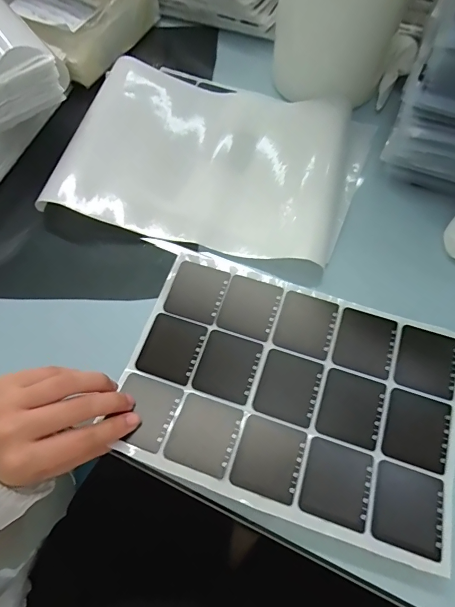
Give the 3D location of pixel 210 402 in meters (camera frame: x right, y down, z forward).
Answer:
(-0.014, 0.082, 0.324)

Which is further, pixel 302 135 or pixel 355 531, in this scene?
pixel 302 135

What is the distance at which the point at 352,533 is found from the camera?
0.28m

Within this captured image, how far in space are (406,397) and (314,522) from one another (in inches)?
4.90

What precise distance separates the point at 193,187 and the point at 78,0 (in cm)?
25.9

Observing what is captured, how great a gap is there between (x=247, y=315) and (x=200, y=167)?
0.573 feet

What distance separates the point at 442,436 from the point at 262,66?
0.53 m

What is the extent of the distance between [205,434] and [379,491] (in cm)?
13.6

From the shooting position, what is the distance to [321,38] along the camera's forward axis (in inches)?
15.75

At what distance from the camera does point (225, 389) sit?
0.33 meters

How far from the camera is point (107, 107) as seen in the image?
0.43 meters

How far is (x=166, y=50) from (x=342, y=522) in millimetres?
585

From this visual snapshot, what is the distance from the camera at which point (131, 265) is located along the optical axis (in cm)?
38.2

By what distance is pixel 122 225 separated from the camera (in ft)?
1.25

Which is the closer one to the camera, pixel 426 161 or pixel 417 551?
pixel 417 551

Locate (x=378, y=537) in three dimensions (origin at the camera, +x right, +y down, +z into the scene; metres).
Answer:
(0.106, 0.164, 0.276)

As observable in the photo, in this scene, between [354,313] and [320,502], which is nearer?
[320,502]

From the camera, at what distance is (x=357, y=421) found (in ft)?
1.04

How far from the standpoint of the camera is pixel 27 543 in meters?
0.51

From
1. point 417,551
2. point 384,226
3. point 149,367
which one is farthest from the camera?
point 384,226

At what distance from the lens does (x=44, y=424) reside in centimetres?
26.1

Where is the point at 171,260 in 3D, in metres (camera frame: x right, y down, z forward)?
(-0.054, -0.041, 0.375)

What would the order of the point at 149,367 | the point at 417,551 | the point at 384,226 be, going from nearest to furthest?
the point at 417,551 → the point at 149,367 → the point at 384,226
